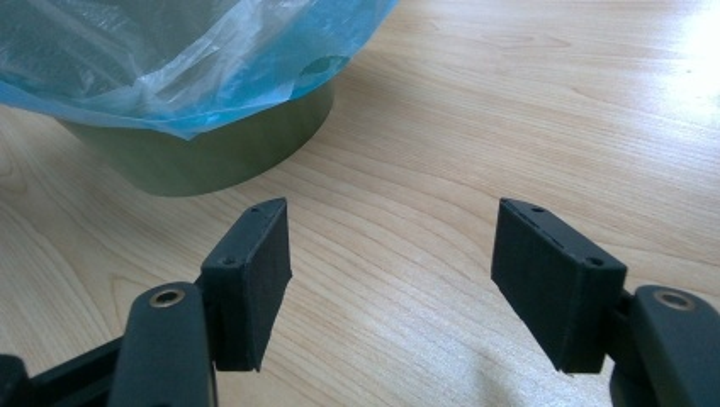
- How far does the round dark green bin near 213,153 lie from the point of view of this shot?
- 19.6 cm
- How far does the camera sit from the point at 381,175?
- 20.1 cm
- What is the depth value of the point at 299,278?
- 16.8 cm
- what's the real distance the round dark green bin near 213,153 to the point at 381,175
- 9.1 cm
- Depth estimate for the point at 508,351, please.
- 13.0 cm
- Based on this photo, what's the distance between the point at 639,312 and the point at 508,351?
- 7.6 cm
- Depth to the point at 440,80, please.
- 24.9 cm
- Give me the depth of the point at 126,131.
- 17.8 cm
